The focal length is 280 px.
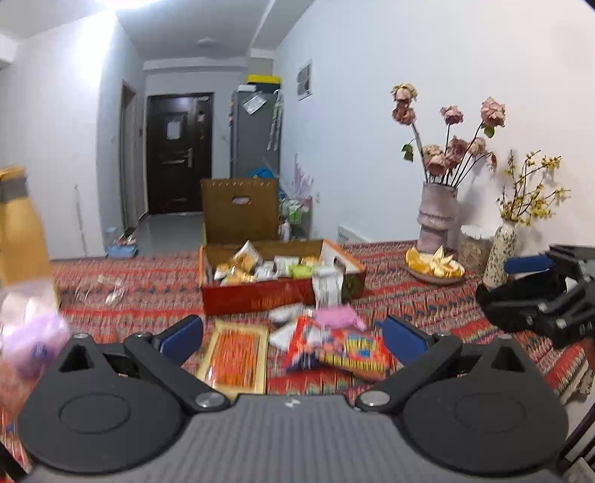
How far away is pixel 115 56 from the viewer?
2186 mm

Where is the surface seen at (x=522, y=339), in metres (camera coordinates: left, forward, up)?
(-0.457, 0.411, -0.194)

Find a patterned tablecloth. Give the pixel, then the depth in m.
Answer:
(144,283), 0.605 m

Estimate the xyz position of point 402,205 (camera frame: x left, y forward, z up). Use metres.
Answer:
(-0.490, 1.251, 0.168)

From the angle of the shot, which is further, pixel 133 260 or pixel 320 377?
pixel 133 260

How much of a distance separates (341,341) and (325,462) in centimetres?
38.5

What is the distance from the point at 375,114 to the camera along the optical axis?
4.509ft

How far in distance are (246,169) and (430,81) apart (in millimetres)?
2523

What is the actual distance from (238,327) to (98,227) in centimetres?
271.8

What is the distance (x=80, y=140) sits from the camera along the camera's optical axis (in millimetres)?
2039

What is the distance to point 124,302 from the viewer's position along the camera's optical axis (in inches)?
20.12

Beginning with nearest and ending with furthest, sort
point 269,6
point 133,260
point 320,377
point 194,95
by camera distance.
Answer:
point 320,377 → point 133,260 → point 269,6 → point 194,95

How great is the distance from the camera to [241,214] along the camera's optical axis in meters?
1.401

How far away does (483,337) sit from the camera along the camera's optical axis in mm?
439

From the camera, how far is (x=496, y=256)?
2.059ft

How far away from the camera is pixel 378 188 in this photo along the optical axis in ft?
4.693

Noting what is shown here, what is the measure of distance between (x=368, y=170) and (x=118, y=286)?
134.0cm

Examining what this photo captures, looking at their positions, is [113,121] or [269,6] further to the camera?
[113,121]
